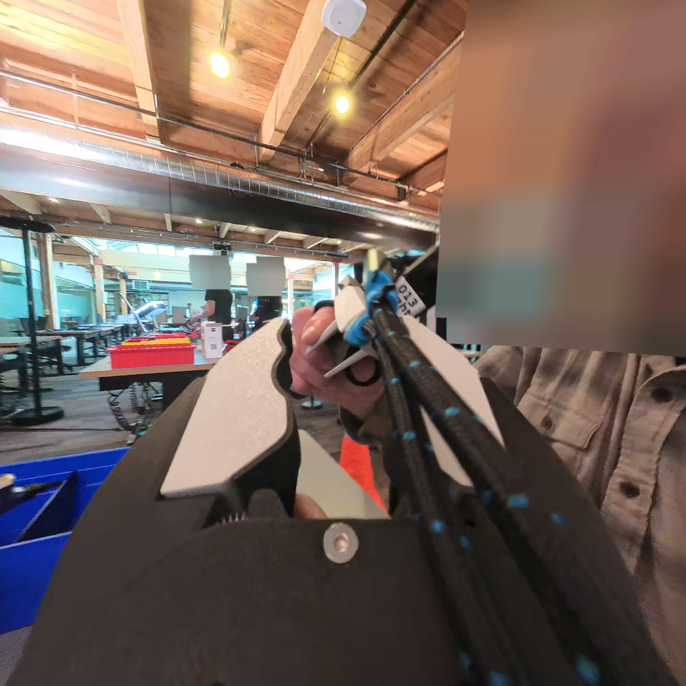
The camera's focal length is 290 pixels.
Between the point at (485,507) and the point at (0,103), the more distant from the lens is the point at (0,103).
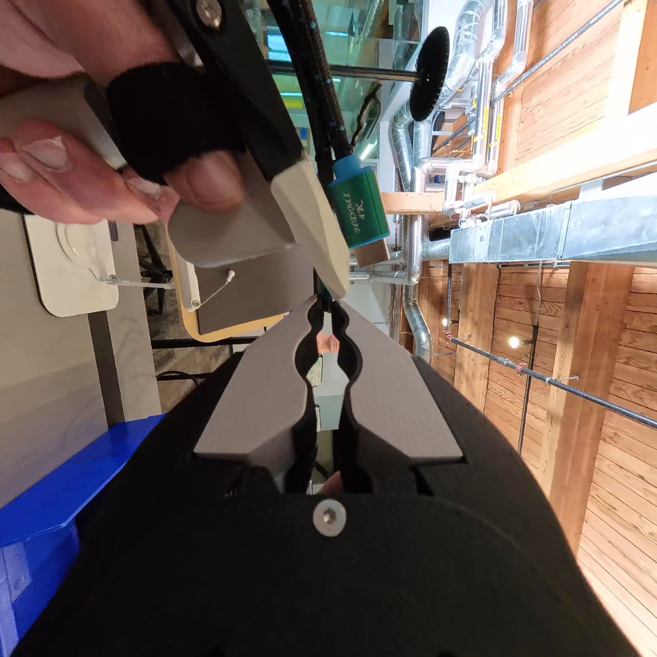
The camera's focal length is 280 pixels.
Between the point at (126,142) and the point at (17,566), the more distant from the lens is the point at (17,566).
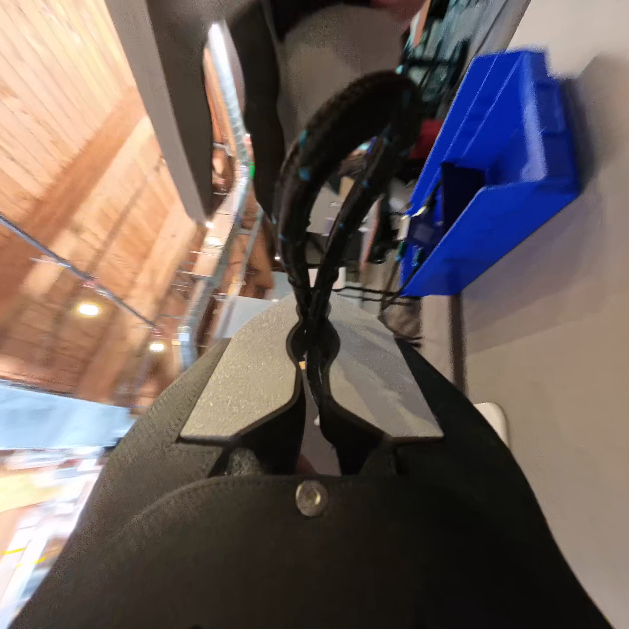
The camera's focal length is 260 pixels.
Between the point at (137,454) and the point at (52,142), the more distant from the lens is the point at (52,142).
